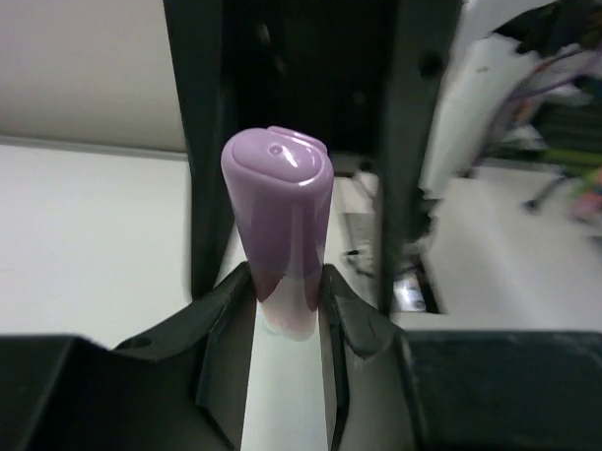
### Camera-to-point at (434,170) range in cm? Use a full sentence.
The range from the camera to the point at (434,170) is 46.6 cm.

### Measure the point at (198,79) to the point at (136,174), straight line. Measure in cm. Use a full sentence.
Taking depth into account, the point at (198,79) and the point at (136,174) are 61.0 cm apart.

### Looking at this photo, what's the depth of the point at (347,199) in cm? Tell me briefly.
The point at (347,199) sits 72.8 cm from the camera.

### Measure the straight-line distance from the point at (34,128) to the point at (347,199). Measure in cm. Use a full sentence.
The distance from the point at (34,128) to the point at (347,199) is 61.9 cm.

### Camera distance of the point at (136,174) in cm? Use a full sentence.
The image puts the point at (136,174) at a depth of 67.3 cm.

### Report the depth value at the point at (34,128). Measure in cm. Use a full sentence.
The camera is separated from the point at (34,128) by 74.0 cm.

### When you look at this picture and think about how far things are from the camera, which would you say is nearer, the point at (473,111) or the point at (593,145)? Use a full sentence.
Between the point at (473,111) and the point at (593,145), the one that comes first in depth is the point at (473,111).

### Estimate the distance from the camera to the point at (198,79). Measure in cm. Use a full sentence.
Measured from the camera, the point at (198,79) is 12.1 cm away.

